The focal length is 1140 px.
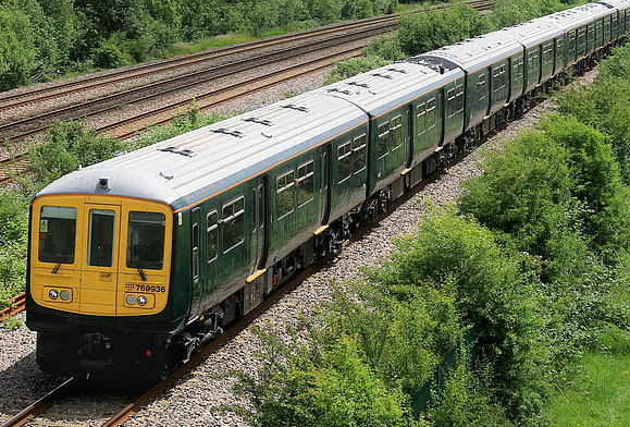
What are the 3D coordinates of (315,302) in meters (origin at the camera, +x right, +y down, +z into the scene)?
(0.00, 1.59, 20.47)

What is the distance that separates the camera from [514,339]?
17546mm

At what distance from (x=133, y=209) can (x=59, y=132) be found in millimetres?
12881

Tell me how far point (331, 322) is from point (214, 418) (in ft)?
7.07

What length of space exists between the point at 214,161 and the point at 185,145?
1.06 meters

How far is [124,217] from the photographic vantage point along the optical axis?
15.8m

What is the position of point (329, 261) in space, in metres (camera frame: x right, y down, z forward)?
(0.29, 0.98, 23.14)

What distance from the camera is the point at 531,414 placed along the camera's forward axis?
17823 millimetres

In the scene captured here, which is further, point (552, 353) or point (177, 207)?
point (552, 353)

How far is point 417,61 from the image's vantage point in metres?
32.3

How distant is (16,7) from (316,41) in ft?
56.1

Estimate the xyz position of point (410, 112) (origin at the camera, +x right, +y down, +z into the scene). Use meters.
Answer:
(2.30, -2.42, 27.45)

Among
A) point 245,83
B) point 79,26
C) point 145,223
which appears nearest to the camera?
point 145,223

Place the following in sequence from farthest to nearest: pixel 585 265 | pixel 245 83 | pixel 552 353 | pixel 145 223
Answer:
pixel 245 83
pixel 585 265
pixel 552 353
pixel 145 223

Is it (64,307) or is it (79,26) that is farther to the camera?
(79,26)

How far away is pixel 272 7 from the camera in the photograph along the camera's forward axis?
242 feet

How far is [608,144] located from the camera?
94.0 feet

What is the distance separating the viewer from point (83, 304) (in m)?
15.8

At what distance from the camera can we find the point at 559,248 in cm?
2262

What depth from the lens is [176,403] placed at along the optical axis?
1555 centimetres

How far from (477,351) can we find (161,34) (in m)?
46.8

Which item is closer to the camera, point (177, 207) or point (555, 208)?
point (177, 207)

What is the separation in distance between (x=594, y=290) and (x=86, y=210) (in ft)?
41.9
